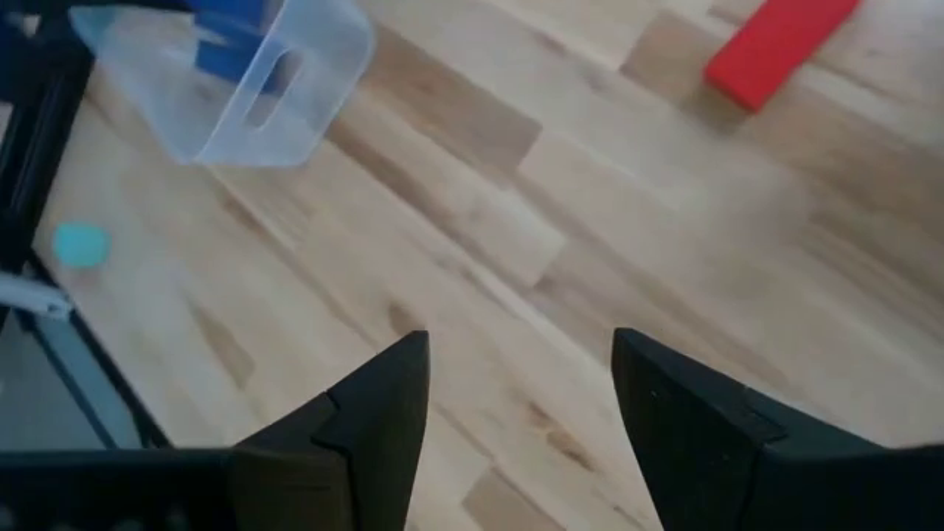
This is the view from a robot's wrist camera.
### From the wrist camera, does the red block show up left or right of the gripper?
Right

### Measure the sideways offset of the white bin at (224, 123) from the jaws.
Left by 15.9 cm

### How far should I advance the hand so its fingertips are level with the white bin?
About 18.9 cm

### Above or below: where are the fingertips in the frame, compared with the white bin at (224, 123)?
Below

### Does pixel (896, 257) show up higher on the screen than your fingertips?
Yes

